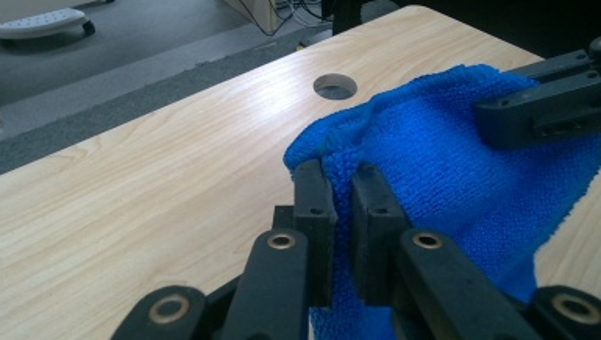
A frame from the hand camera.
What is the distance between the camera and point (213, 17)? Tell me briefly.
Its depth is about 1.69 meters.
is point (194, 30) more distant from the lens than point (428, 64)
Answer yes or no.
Yes
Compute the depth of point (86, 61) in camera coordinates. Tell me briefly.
1.42 meters from the camera.
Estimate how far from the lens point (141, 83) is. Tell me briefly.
Somewhere near 1.33 meters.
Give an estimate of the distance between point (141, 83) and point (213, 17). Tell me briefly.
Estimated: 0.58 meters.
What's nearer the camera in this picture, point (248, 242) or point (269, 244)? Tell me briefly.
point (269, 244)
